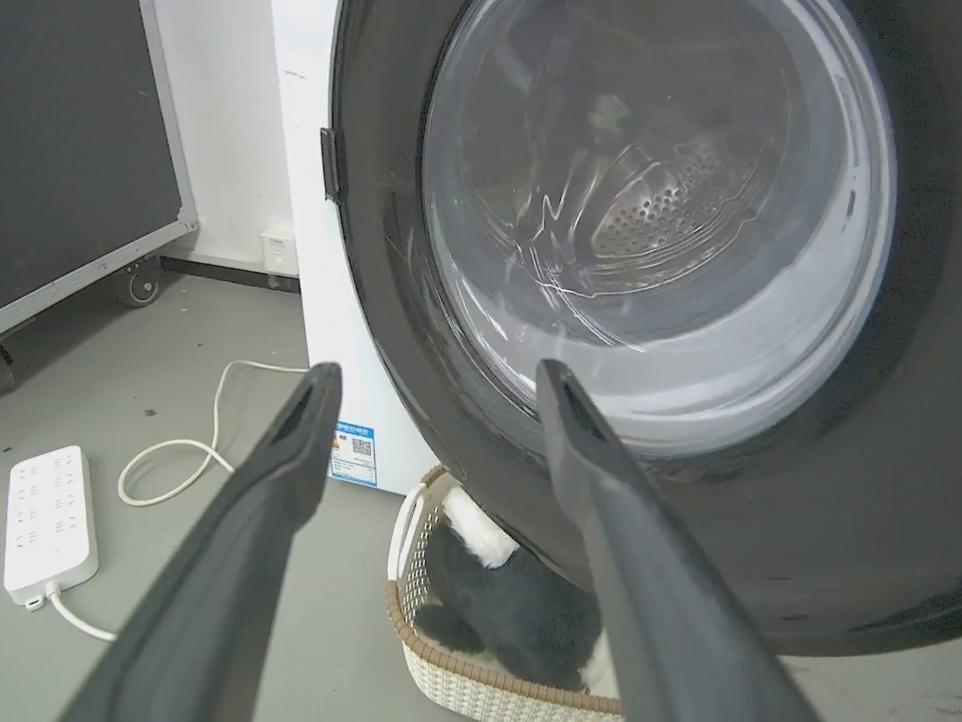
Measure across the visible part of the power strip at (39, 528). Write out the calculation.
Real size ≈ 10.9 cm
Endpoints: (6, 532), (92, 523)
Apparent size = √((92 - 6)² + (532 - 523)²) = 86 px
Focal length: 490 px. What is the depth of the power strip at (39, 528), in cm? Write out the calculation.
Depth = focal length · real size / apparent size = 490 · 10.9 / 86 = 62.1 cm
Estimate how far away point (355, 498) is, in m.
0.699
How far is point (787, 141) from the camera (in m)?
0.370
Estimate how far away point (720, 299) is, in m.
0.438
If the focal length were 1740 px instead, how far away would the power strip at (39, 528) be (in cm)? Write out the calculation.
Depth = focal length · real size / apparent size = 1740 · 10.9 / 86 = 220.5 cm
